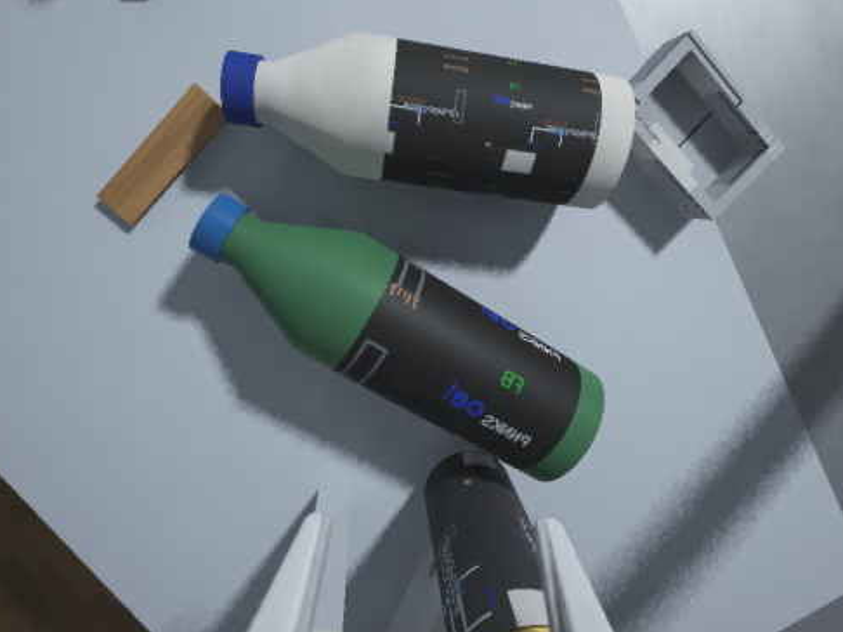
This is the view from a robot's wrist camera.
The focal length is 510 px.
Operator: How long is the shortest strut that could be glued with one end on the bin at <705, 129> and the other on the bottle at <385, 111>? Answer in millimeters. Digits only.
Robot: 7
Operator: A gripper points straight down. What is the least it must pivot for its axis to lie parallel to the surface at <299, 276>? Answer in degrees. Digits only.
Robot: 63
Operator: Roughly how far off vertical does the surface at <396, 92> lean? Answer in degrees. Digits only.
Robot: 83
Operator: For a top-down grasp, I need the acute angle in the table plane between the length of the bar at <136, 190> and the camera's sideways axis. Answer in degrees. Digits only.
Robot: 46
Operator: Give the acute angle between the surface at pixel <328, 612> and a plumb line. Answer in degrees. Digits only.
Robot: 0
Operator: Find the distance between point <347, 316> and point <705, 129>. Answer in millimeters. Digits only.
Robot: 216
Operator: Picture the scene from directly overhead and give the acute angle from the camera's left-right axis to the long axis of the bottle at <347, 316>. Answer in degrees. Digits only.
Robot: 32
